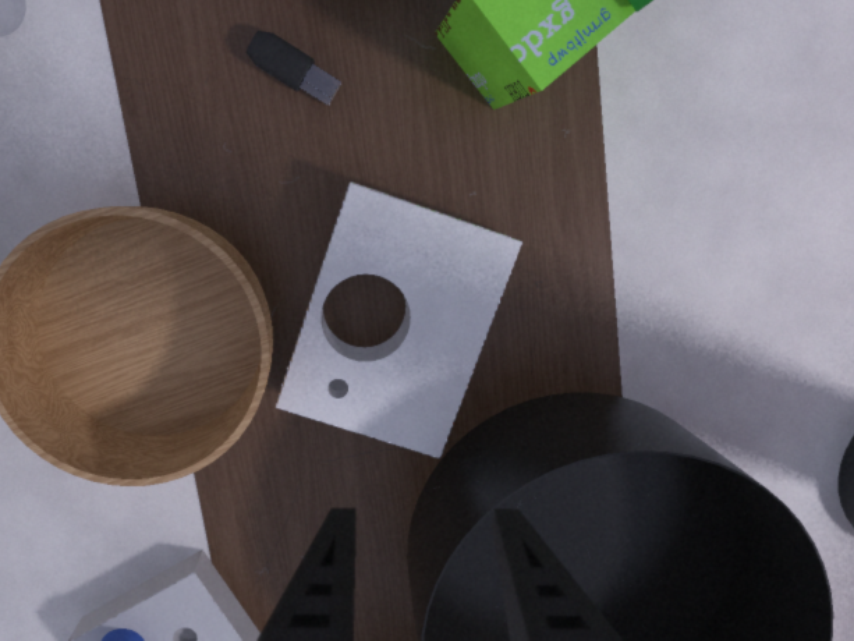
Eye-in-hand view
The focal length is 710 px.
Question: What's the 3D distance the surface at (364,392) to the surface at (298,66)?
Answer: 14.8 centimetres

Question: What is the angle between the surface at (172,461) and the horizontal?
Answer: 88°

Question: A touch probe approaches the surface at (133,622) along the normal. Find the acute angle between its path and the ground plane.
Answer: 88°

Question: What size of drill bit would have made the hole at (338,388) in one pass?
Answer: 0.9 centimetres

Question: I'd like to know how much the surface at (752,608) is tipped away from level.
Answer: 89°

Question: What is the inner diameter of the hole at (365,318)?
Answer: 4.0 centimetres

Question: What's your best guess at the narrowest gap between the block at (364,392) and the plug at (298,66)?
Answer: 3.5 centimetres

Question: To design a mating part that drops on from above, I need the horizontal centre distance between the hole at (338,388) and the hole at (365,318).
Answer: 3.5 centimetres

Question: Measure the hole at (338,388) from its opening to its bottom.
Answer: 1.2 centimetres

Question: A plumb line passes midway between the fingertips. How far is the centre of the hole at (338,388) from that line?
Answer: 4.3 centimetres

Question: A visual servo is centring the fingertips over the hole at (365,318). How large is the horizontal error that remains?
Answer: 0.8 centimetres

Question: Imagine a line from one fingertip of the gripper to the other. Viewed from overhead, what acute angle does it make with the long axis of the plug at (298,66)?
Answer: 31°

